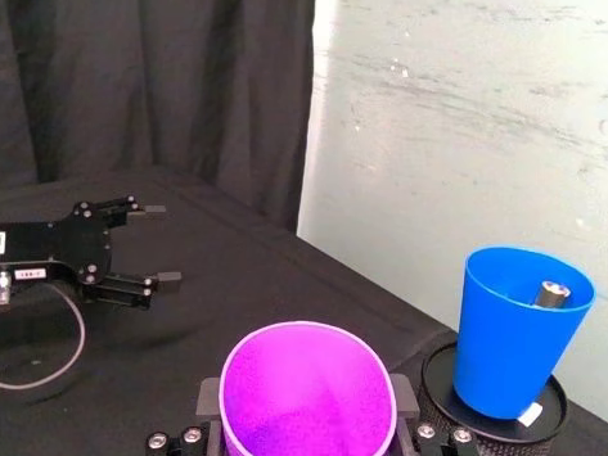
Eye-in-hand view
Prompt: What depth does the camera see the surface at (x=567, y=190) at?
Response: around 703 millimetres

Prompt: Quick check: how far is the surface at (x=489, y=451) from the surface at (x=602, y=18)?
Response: around 563 millimetres

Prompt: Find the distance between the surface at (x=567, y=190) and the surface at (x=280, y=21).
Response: around 532 millimetres

